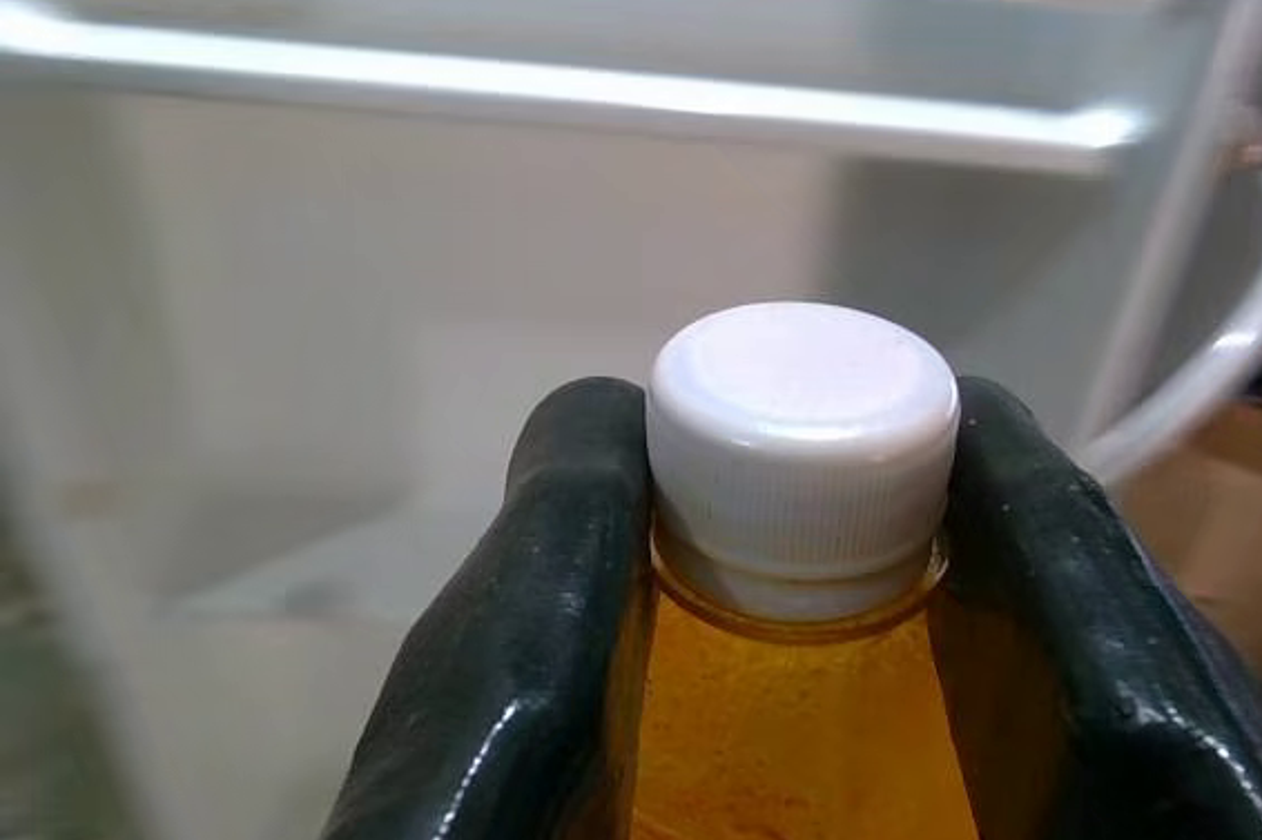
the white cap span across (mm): 26
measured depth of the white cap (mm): 74
